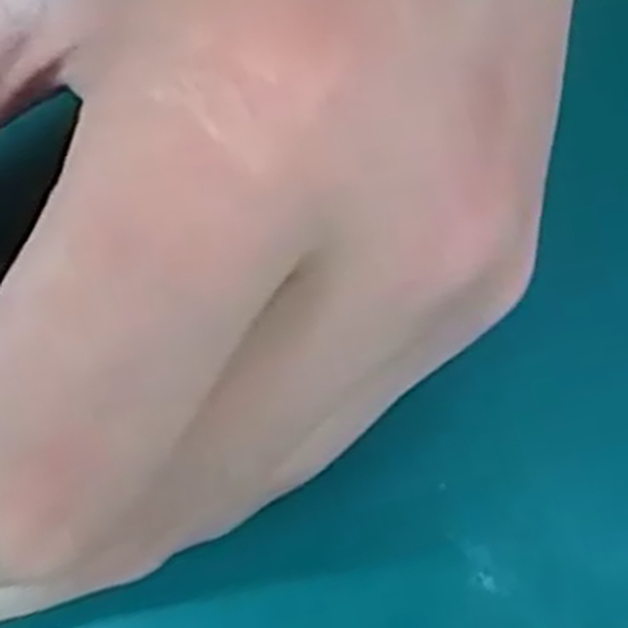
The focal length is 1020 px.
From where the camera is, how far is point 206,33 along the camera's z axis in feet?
0.314

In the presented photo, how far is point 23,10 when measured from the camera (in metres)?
0.132

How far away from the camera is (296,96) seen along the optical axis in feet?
0.312

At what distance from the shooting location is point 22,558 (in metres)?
0.092

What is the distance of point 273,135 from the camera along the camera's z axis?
94 mm

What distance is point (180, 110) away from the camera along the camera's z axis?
0.094 meters

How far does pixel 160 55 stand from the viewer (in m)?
0.096

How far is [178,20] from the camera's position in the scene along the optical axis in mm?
97
